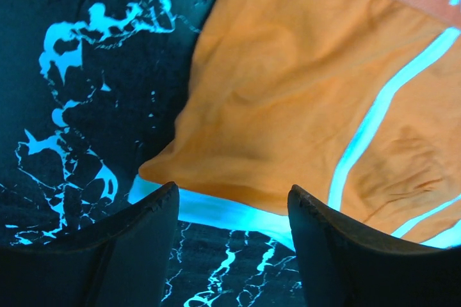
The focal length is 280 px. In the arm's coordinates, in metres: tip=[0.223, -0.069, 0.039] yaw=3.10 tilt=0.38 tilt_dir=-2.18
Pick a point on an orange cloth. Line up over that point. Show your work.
Orange cloth: at (298, 59)
Spot straight below the gripper: (225, 170)
Error right in the picture ≈ 0.037 m
Error up in the picture ≈ 0.063 m
Picture right, in the arm's axes = (cos(yaw), sin(yaw)) = (cos(3.10), sin(3.10)) = (-0.999, 0.042)
Picture up, in the arm's axes = (-sin(yaw), cos(yaw)) = (-0.042, -0.999)
Move = error right × picture right + error up × picture up = 0.037 × (-0.999, 0.042) + 0.063 × (-0.042, -0.999) = (-0.040, -0.061) m
Target = tip + move = (0.223, -0.069) + (-0.040, -0.061) = (0.183, -0.130) m
Distance to move = √((-0.040)² + (-0.061)²) = 0.073 m
Lined up to begin with (within 0.02 m)? 0.073 ≥ 0.02, so no
